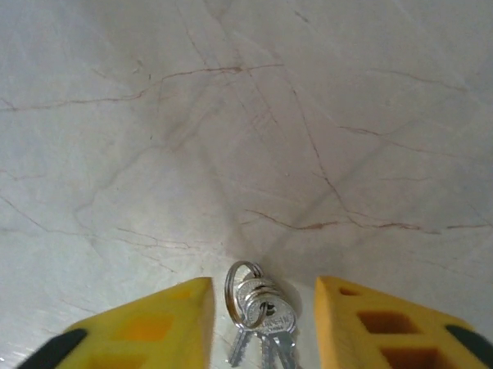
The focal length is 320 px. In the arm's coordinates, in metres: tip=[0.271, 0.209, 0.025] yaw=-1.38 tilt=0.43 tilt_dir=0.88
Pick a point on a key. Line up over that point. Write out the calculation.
Key: at (242, 338)
Where the gripper would land: (275, 274)
Error right in the picture ≈ -0.012 m
Error up in the picture ≈ -0.027 m
Picture right, in the arm's axes = (cos(yaw), sin(yaw)) = (cos(-1.38), sin(-1.38)) = (0.190, -0.982)
Picture up, in the arm's axes = (-sin(yaw), cos(yaw)) = (0.982, 0.190)
Move = error right × picture right + error up × picture up = -0.012 × (0.190, -0.982) + (-0.027) × (0.982, 0.190) = (-0.029, 0.007) m
Goal = tip + move = (0.271, 0.209) + (-0.029, 0.007) = (0.242, 0.216) m
Length of the move = √((-0.029)² + 0.007²) = 0.030 m
Lined up before the move (within 0.02 m)? 0.030 ≥ 0.02, so no
